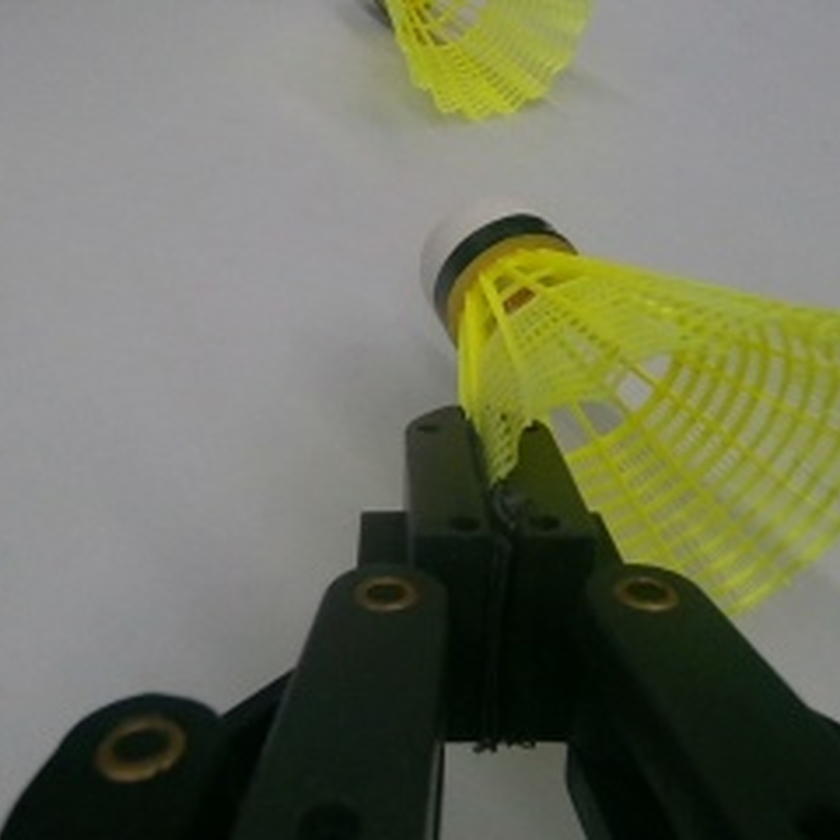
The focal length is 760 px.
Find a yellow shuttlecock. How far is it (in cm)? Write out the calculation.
Pixel: (488, 47)
Endpoints: (407, 59), (572, 59)
Apparent size = 572 - 407 = 165 px
True size ≈ 5.1 cm
Depth = focal length × true size / apparent size = 760 × 5.1 / 165 = 23.5 cm
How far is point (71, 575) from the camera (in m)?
0.130
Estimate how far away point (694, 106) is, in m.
0.247
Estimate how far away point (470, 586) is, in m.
0.077
